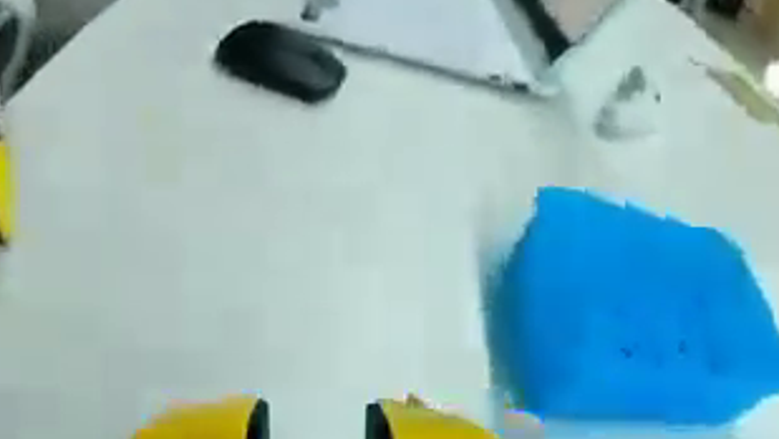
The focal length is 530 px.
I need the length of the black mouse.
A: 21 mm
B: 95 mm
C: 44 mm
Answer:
B
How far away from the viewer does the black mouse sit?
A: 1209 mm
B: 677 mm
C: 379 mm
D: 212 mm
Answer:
C
